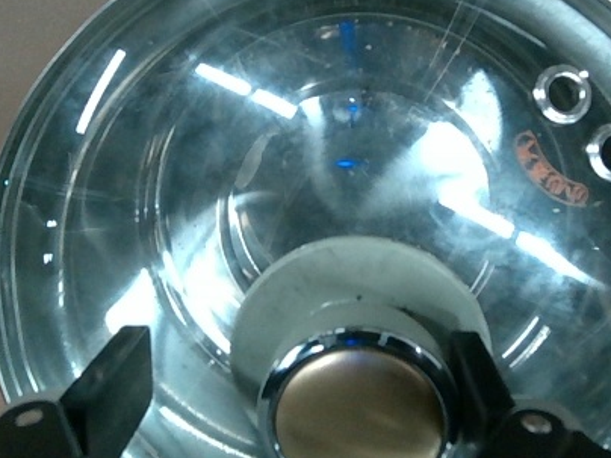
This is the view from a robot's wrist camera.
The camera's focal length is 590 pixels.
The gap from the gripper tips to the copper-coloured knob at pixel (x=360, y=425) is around 36mm.
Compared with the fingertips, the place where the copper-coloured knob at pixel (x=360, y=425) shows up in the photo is lower.
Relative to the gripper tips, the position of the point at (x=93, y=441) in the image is lower.
